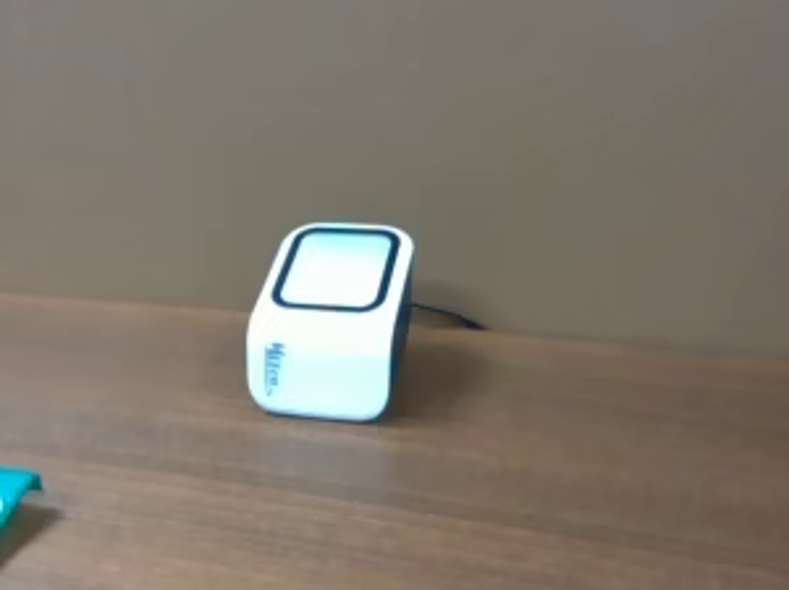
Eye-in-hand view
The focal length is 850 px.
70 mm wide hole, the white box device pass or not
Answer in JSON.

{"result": false}

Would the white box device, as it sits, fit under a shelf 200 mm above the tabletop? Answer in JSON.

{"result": true}

